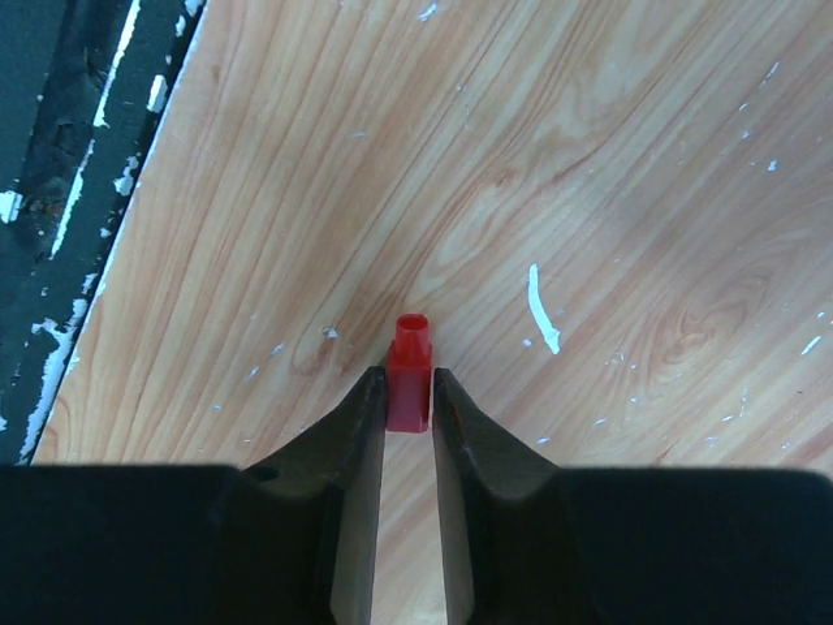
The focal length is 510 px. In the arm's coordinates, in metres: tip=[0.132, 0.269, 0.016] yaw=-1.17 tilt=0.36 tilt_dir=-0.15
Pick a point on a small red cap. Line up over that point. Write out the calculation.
Small red cap: pixel (409, 357)
Going straight down, the gripper lands at: (390, 375)
Offset right in the picture ≈ 0.004 m
Offset up in the picture ≈ 0.010 m
Picture right, in the arm's axes = (cos(yaw), sin(yaw)) = (cos(-1.17), sin(-1.17)) = (0.390, -0.921)
Picture up, in the arm's axes = (-sin(yaw), cos(yaw)) = (0.921, 0.390)
Move = offset right × picture right + offset up × picture up = 0.004 × (0.390, -0.921) + 0.010 × (0.921, 0.390) = (0.011, 0.000) m
Goal = tip + move = (0.132, 0.269) + (0.011, 0.000) = (0.143, 0.269) m
Distance to move = √(0.011² + 0.000²) = 0.011 m
Lined up to begin with (within 0.02 m)? 0.011 < 0.02, so yes
